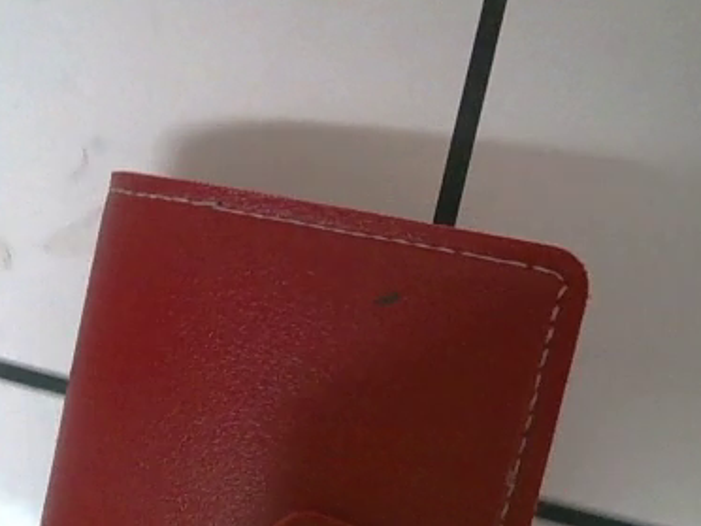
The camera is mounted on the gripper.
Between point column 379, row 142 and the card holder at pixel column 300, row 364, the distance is five centimetres.
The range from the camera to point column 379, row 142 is fourteen centimetres.
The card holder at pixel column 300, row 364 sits ten centimetres from the camera.
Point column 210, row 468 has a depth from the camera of ten centimetres.
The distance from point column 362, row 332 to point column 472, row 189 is five centimetres.
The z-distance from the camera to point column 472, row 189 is fourteen centimetres.
